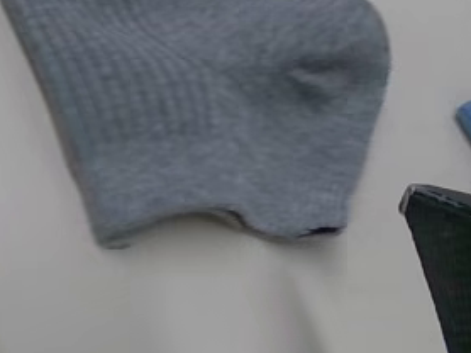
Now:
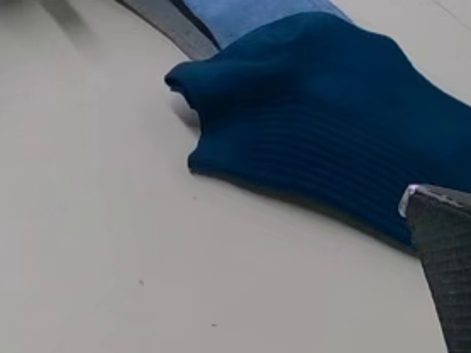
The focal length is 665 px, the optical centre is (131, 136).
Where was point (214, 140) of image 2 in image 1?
out of view
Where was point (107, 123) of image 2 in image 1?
out of view
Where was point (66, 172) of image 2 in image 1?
out of view
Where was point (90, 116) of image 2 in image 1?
out of view
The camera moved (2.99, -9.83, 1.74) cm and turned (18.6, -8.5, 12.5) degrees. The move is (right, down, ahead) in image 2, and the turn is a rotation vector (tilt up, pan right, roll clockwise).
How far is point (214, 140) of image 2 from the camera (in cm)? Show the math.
In image 1: out of view, so can't triangulate
Depth by eye: about 27.0 cm
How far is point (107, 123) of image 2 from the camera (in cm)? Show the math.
In image 1: out of view, so can't triangulate
Depth by eye: about 28.7 cm
